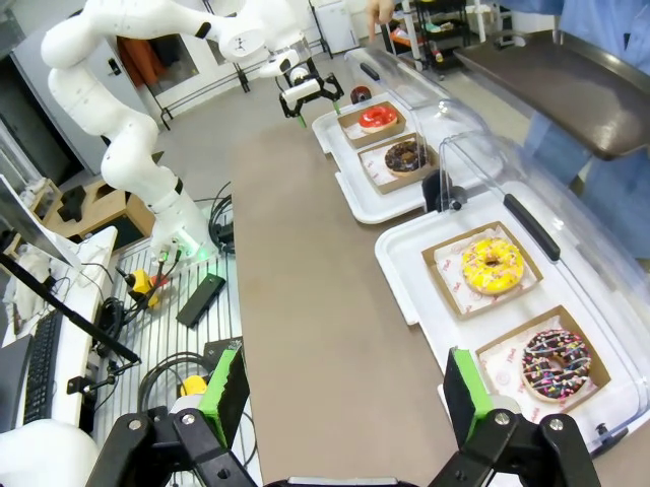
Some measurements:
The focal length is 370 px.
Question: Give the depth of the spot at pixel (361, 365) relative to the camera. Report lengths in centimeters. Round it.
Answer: Its depth is about 50 cm.

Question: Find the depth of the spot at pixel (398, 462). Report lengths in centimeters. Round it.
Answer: Depth: 40 cm.

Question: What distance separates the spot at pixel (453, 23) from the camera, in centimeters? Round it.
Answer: 264 cm, roughly.

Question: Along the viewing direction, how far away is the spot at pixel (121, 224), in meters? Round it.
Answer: The depth is 2.25 m.

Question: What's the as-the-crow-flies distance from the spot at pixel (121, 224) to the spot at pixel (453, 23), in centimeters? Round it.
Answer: Looks like 309 cm.

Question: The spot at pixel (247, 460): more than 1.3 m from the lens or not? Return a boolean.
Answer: false

